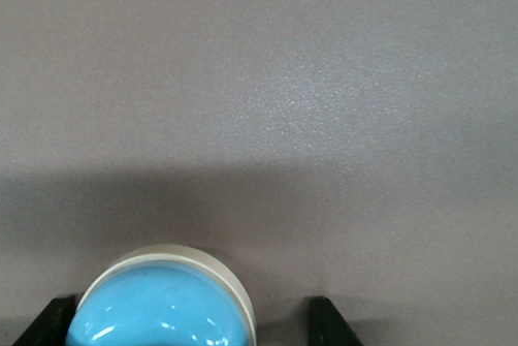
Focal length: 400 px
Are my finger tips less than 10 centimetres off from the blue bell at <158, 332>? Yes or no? Yes
